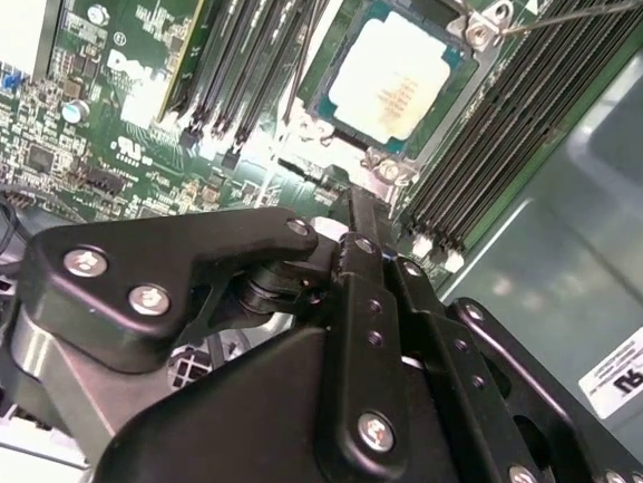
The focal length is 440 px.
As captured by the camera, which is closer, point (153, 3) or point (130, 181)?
point (153, 3)

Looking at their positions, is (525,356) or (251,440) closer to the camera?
(251,440)

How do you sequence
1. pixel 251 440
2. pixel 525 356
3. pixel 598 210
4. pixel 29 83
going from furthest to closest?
pixel 29 83 → pixel 598 210 → pixel 525 356 → pixel 251 440

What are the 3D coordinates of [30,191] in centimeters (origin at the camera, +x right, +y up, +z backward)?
(-15.1, 2.6, -23.0)

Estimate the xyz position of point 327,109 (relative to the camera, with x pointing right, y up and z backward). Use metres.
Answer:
(0.003, 0.060, -0.202)

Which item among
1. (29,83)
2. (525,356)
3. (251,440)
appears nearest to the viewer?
(251,440)

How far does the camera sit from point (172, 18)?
18.8cm

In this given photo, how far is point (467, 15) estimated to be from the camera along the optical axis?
0.184m

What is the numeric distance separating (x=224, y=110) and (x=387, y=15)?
3.26 inches

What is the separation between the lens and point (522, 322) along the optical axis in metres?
0.192

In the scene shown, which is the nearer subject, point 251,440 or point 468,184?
point 251,440

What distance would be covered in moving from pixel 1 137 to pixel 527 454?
0.253m

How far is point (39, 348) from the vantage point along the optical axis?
2.71 inches

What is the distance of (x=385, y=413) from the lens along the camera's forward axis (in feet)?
0.216

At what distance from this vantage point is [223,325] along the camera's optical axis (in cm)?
10.3

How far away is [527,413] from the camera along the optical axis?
10.0cm

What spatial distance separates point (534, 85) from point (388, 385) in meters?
0.181

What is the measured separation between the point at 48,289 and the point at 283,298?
56 millimetres

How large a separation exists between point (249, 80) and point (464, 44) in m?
0.096

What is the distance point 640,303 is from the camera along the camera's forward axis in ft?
0.479

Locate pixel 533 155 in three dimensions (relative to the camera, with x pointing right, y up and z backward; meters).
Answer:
(0.105, 0.043, -0.216)

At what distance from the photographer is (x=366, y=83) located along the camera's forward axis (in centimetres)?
19.3

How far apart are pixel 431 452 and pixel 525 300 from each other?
0.471 ft
